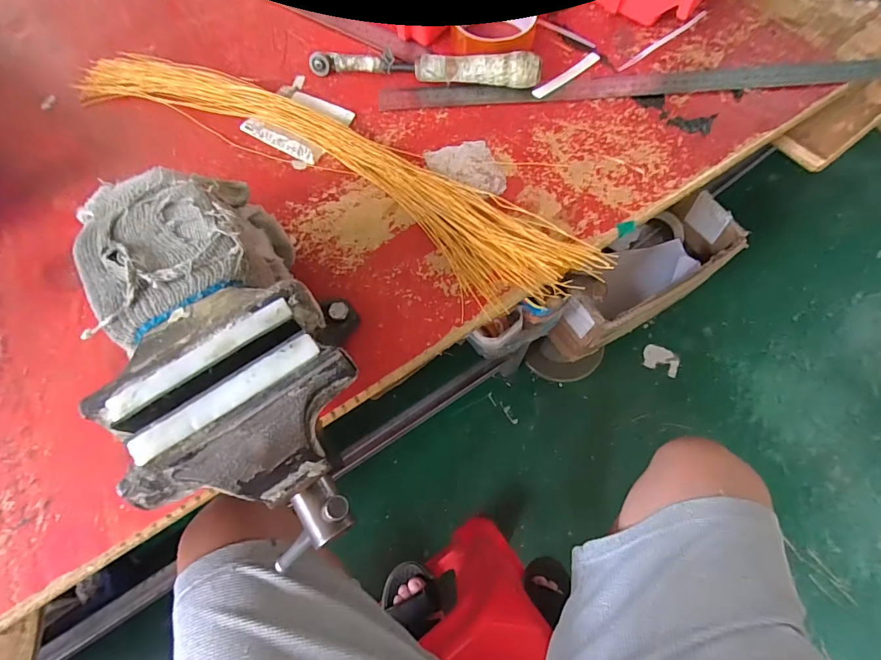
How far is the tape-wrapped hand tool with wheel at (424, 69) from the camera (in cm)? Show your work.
Edges: (311, 70), (541, 70)
Real size ≈ 22.0 cm
Size in pixels = 541 − 311 = 230 px
Focal length ≈ 430 px
Depth = focal length × real size / size in pixels = 430 × 22.0 / 230 = 41.1 cm
